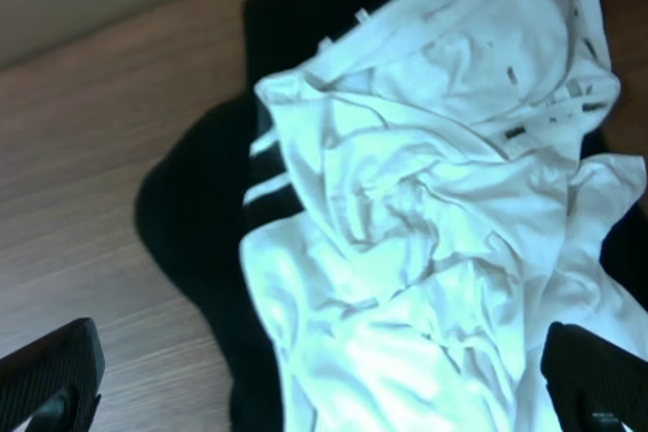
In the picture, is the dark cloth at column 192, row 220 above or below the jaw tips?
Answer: above
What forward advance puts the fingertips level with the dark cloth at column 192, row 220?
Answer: 17.9cm
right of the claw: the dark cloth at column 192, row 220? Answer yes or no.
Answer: no
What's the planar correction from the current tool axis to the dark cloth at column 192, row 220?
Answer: left by 8.9cm; down by 7.5cm
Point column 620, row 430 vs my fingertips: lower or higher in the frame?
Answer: lower
